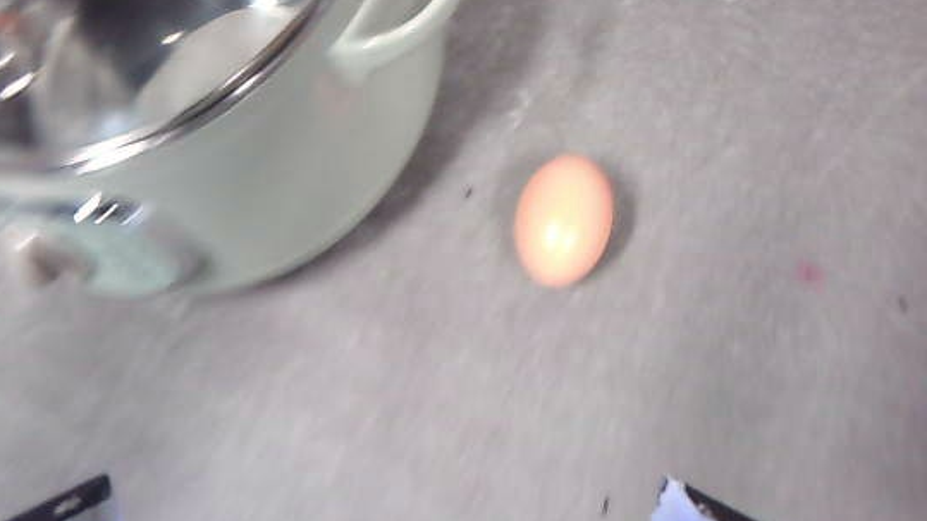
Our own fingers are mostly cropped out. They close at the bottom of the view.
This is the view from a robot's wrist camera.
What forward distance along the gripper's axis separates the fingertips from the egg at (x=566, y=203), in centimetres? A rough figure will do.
22 centimetres.
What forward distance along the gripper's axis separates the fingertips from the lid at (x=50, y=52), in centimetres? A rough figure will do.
33 centimetres.
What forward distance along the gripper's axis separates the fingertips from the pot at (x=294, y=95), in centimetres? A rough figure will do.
19 centimetres.
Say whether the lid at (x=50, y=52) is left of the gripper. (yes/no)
Yes.
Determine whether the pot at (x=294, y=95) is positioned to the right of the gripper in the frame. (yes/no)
No.
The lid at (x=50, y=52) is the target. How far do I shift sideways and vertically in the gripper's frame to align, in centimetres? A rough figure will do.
Left by 18 centimetres / up by 7 centimetres.
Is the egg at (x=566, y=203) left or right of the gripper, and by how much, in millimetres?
Right by 78 millimetres.
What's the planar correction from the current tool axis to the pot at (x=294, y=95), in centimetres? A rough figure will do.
Left by 3 centimetres / up by 6 centimetres.
